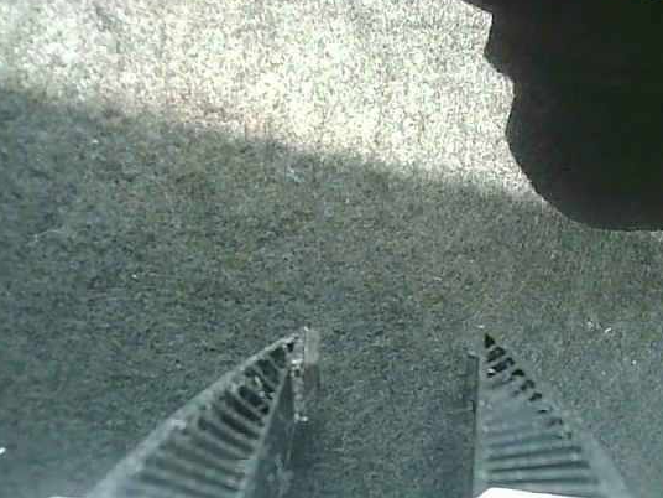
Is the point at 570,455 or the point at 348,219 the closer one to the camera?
the point at 570,455

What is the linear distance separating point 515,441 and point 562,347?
0.064 m

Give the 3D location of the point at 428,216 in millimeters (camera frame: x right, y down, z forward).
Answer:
(28, -9, 161)

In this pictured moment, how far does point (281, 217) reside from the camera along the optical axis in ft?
0.477

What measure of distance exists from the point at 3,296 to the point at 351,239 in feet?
0.277

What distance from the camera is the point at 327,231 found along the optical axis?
147mm

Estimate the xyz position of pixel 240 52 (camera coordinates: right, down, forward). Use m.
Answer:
(-0.026, -0.055, 0.160)

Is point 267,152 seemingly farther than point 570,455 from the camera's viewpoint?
Yes

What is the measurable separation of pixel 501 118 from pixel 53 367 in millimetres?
139

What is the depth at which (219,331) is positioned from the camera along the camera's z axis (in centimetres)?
13.8

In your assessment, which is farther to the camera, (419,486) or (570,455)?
(419,486)

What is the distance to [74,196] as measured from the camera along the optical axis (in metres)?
0.139

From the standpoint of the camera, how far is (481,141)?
0.550ft

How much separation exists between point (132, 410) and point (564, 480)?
95 millimetres

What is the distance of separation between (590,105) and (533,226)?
0.146 ft

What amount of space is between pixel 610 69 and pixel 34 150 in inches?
6.65

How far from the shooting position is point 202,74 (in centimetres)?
15.8

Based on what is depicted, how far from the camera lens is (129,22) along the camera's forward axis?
0.514 ft

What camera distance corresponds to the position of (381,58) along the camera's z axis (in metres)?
0.167

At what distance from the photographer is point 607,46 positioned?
179 mm

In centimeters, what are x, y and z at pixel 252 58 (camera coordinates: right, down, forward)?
(-2.2, -5.4, 16.1)
